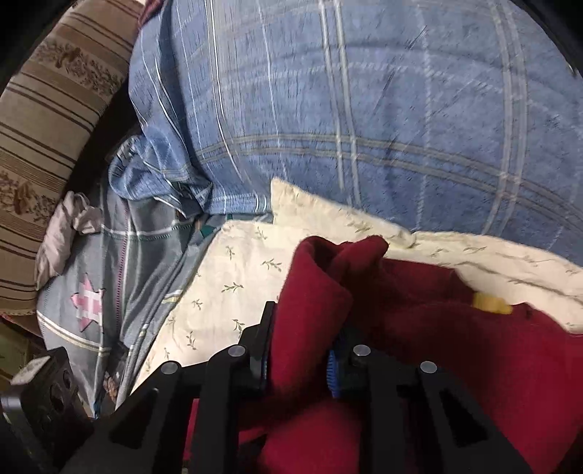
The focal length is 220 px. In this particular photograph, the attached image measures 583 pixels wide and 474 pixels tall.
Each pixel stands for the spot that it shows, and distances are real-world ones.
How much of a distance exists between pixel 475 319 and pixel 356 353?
0.317ft

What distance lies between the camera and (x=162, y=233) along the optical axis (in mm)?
328

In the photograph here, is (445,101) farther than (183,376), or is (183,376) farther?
(445,101)

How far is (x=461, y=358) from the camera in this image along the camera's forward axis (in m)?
0.094

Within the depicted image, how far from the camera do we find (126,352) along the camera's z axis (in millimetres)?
239

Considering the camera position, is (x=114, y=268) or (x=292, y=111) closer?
(x=292, y=111)

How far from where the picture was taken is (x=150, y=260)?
306mm

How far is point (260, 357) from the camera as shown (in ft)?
0.250

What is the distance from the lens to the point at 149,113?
0.302 meters

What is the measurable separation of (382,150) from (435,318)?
0.456 ft

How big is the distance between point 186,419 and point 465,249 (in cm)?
23.4

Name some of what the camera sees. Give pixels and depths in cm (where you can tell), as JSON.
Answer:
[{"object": "red garment", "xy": [456, 346], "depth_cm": 9.8}, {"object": "grey-blue checked quilt", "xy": [109, 277], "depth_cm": 27.0}, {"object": "blue plaid bedcover", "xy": [364, 109], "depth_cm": 15.6}, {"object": "cream pillow", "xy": [233, 277], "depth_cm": 24.7}, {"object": "brown striped cushion", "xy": [47, 120]}]

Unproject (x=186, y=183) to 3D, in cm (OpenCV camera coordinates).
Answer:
(-18.3, -11.2, 33.3)

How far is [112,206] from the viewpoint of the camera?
0.304 metres

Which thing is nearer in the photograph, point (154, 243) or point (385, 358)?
point (385, 358)

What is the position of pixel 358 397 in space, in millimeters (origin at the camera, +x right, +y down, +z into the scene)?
(22, 52, 65)

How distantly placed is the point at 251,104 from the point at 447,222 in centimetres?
23.6

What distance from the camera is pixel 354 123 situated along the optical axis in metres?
0.168
